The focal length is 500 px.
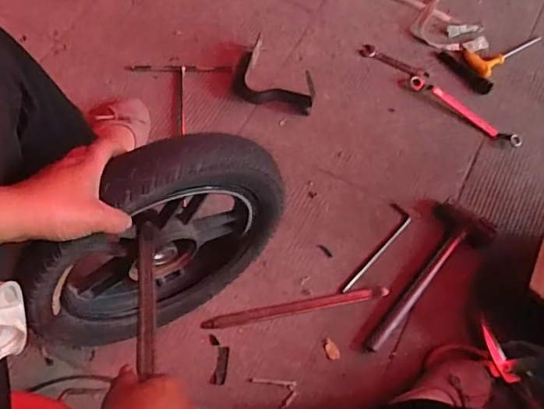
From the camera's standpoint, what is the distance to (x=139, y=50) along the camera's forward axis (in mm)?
968

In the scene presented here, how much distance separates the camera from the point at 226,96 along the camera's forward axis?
941 mm

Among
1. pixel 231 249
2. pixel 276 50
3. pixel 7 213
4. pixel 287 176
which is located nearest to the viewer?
pixel 7 213

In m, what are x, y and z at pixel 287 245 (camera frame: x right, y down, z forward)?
(0.025, 0.069, 0.844)

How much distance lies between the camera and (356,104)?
95.5 cm

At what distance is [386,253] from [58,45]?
0.733 metres

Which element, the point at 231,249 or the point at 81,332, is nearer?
the point at 81,332

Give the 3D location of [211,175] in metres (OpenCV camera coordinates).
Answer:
(-0.065, -0.032, 0.545)

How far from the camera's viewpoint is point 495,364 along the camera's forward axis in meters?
0.777

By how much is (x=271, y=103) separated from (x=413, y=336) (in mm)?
476

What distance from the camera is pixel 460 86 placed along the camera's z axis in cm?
97.5

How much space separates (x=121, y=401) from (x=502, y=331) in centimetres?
61.8

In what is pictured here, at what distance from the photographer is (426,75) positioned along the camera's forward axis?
97.9 centimetres

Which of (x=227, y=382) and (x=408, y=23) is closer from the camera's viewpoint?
(x=227, y=382)

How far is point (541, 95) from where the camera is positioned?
0.982 metres

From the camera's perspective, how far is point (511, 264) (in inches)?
31.77

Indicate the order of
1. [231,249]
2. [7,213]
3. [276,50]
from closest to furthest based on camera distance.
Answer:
[7,213] < [231,249] < [276,50]

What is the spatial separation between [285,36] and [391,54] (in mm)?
213

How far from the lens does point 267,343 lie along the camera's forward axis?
0.785m

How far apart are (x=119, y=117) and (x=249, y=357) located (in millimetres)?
453

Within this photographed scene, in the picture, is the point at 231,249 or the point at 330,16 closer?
the point at 231,249

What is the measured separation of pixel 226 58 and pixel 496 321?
65.8cm

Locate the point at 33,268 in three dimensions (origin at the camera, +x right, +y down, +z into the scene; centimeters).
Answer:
(-23.6, 6.4, 49.9)
